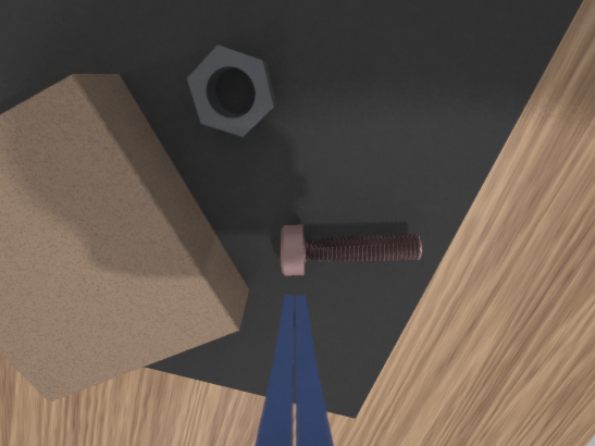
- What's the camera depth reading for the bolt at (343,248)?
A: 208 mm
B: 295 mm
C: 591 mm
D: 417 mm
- A
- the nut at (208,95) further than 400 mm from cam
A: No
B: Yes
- A
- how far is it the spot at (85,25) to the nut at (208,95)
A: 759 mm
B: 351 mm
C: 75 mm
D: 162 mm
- C
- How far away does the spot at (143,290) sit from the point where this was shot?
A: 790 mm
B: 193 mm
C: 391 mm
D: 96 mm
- B
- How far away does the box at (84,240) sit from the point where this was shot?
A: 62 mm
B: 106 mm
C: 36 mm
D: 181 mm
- D
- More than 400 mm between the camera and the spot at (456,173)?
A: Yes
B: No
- B
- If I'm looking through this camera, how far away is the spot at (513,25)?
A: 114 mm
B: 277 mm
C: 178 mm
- C
